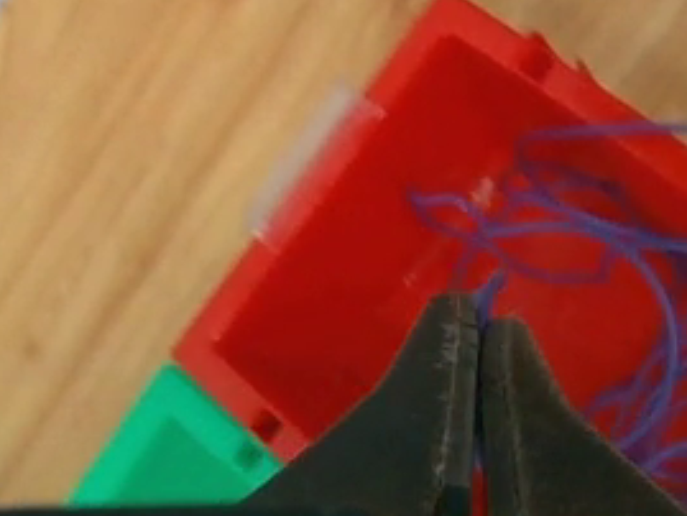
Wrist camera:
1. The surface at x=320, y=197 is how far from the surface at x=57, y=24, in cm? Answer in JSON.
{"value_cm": 19}
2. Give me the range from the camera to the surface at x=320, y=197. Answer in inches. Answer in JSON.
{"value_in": 11}
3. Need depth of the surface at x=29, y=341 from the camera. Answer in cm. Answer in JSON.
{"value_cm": 41}
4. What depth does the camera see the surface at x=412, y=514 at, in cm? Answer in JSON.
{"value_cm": 8}
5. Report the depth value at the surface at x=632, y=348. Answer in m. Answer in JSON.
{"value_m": 0.32}
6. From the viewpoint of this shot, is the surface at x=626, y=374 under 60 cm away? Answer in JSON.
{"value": true}
